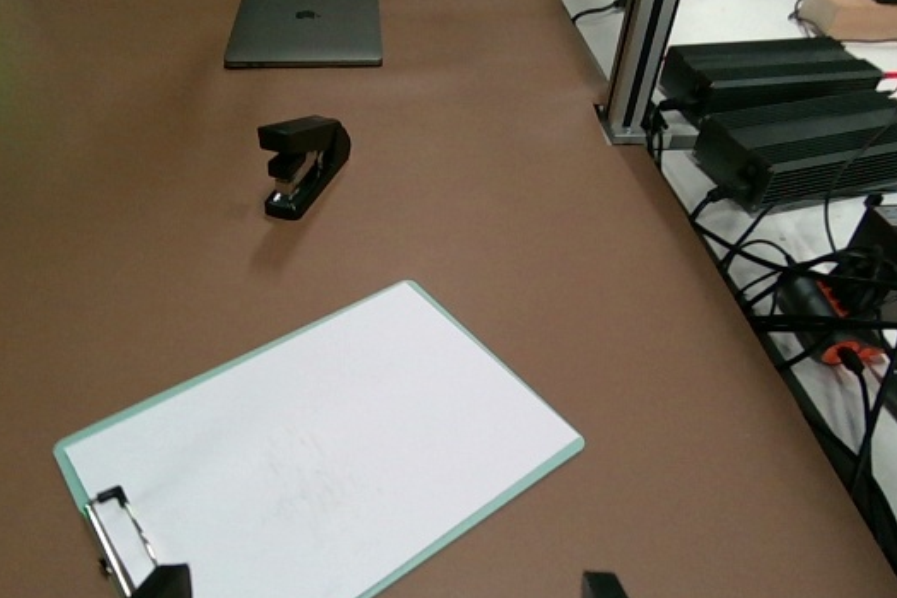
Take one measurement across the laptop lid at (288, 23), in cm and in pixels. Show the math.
Real size ≈ 20.8 cm
Edge pixels: (234, 24), (377, 22)
Size in pixels = √((377 - 234)² + (24 - 22)²) = 143 px
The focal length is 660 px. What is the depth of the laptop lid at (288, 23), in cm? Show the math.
Distance from the camera = focal length · real size / size in pixels = 660 · 20.8 / 143 = 96.0 cm
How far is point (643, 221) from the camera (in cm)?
67.5
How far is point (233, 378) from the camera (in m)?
0.51
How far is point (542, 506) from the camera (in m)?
0.44
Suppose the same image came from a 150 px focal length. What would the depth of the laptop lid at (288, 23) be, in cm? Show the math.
Distance from the camera = focal length · real size / size in pixels = 150 · 20.8 / 143 = 21.8 cm
